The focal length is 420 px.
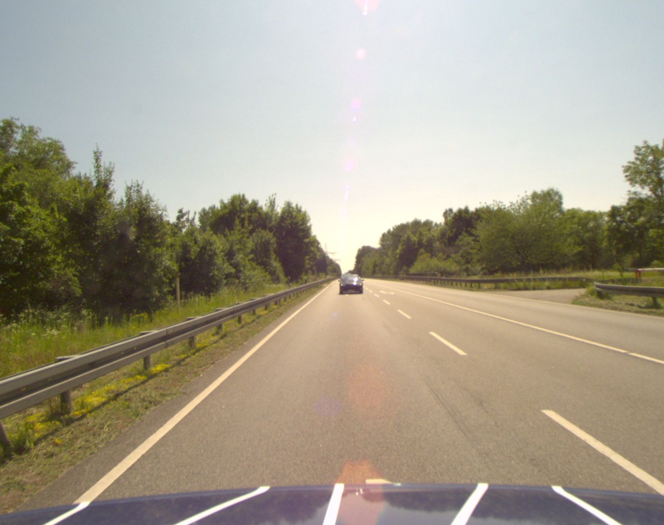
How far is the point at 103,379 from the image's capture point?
4929mm

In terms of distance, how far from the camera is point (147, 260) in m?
18.4

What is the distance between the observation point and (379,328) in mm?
12439

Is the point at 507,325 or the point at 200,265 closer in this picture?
the point at 507,325

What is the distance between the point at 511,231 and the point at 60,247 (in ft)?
112

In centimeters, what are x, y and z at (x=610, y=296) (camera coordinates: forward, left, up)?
(1506, -1003, -125)

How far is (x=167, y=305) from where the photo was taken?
57.5ft

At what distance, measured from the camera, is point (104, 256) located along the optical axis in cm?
1734

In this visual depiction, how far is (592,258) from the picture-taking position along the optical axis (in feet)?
195

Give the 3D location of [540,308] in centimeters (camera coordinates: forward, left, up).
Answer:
(1659, -827, -184)

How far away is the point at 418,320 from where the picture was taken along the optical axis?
13941 millimetres

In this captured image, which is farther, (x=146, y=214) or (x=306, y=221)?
(x=306, y=221)

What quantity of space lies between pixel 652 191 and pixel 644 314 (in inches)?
1540

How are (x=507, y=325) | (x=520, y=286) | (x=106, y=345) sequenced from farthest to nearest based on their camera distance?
(x=520, y=286) > (x=507, y=325) > (x=106, y=345)

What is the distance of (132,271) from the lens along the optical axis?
16.6m

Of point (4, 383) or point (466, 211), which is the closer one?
point (4, 383)

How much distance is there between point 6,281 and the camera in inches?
635

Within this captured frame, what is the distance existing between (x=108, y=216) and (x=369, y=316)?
10431mm

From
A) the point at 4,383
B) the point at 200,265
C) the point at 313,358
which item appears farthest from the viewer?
the point at 200,265

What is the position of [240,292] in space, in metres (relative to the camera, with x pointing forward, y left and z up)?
(25.42, 5.47, -1.83)

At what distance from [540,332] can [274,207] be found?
5424 cm

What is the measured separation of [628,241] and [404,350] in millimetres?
51553

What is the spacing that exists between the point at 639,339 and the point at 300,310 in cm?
1212
